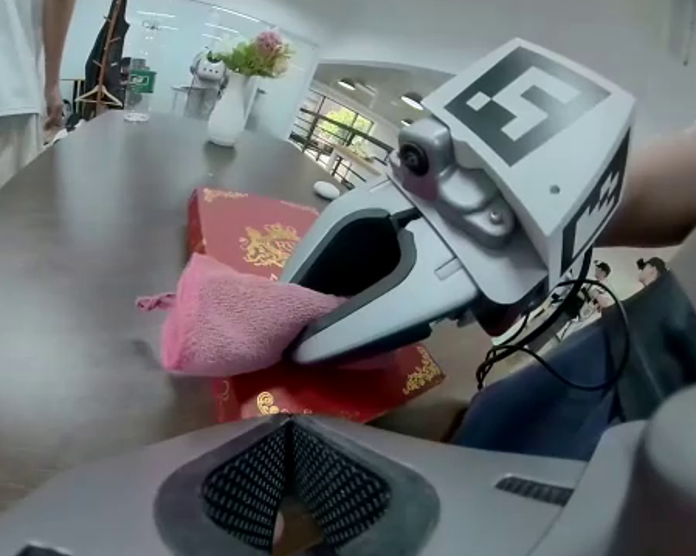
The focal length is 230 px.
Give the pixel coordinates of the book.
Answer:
(253, 237)

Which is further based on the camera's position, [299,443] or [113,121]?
[113,121]

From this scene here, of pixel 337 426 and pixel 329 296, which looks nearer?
pixel 337 426

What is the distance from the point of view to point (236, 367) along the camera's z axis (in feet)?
0.339

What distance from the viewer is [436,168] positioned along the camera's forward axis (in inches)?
4.91

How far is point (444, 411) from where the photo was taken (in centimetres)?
23.3

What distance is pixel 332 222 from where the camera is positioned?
0.150 metres

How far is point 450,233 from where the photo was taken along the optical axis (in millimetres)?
127

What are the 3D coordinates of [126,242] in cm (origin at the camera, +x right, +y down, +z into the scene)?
(-21.7, -4.2, 16.7)

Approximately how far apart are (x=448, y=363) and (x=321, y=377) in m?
0.232

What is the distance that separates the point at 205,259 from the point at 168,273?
0.106 meters

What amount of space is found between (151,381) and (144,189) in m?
0.291

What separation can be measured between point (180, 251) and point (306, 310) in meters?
0.169

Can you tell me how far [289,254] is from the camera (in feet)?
0.710

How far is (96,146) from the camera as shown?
267 millimetres

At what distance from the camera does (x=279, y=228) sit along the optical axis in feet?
0.791

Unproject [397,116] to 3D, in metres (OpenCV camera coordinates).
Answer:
(1.282, -3.695, 4.981)

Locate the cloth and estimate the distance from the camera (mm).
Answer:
(227, 330), 101 mm

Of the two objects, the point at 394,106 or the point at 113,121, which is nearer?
the point at 113,121
